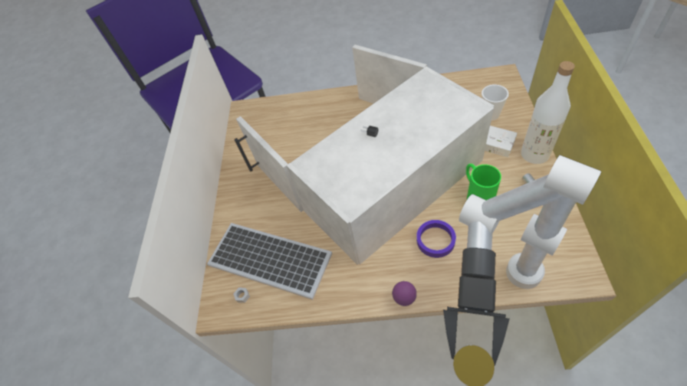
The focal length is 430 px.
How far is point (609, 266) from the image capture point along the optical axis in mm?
1110

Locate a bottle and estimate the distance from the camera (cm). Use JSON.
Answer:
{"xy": [473, 365], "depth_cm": 67.0}

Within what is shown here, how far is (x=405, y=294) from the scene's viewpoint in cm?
95.2

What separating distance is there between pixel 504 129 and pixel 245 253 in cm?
79.2

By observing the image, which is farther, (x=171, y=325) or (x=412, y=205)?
(x=412, y=205)

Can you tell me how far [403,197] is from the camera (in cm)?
100.0

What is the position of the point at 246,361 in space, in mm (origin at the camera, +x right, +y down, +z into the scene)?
(-305, 531, 1346)

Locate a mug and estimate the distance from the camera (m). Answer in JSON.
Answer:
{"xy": [483, 178], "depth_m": 1.112}

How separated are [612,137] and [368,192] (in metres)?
0.612

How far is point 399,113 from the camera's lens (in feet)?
3.494

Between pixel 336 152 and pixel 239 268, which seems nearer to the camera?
pixel 336 152

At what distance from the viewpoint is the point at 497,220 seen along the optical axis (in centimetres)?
80.4

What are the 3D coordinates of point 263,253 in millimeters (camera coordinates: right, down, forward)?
(-206, 157, 1100)

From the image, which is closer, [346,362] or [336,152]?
[336,152]

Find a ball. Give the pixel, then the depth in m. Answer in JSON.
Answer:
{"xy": [404, 293], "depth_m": 0.952}

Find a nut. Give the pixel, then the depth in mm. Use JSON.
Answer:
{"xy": [239, 292], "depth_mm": 1058}

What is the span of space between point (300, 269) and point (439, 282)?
33.9 cm

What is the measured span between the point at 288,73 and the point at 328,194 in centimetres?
182.7

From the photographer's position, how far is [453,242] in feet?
3.418

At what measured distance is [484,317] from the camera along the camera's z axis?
5.306 ft

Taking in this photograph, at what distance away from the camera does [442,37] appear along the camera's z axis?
8.531ft
